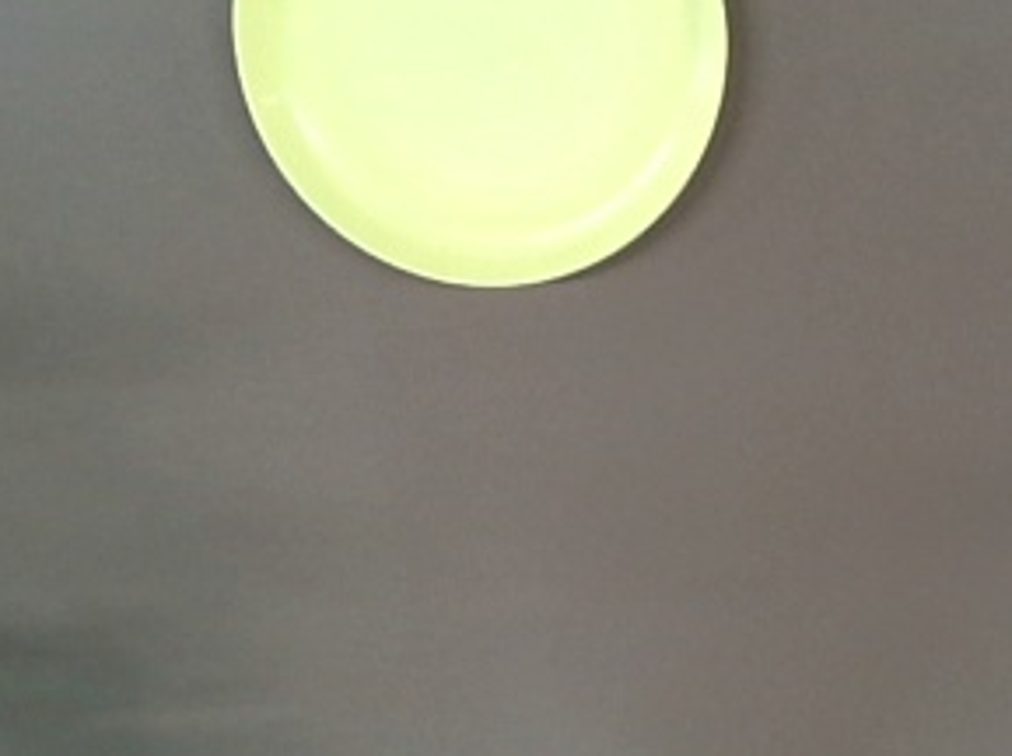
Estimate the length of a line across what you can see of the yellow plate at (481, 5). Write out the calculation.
Physical size ≈ 18.5 cm
Edge pixels: (236, 31), (726, 31)
Apparent size = 726 - 236 = 490 px
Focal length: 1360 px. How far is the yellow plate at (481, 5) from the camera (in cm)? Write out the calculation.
Depth = focal length * physical size / apparent size = 1360 * 18.5 / 490 = 51.3 cm
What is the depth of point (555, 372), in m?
0.567
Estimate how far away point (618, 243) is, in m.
0.530
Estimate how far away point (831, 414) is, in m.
0.568
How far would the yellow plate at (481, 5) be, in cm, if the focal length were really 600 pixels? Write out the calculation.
Depth = focal length * physical size / apparent size = 600 * 18.5 / 490 = 22.7 cm
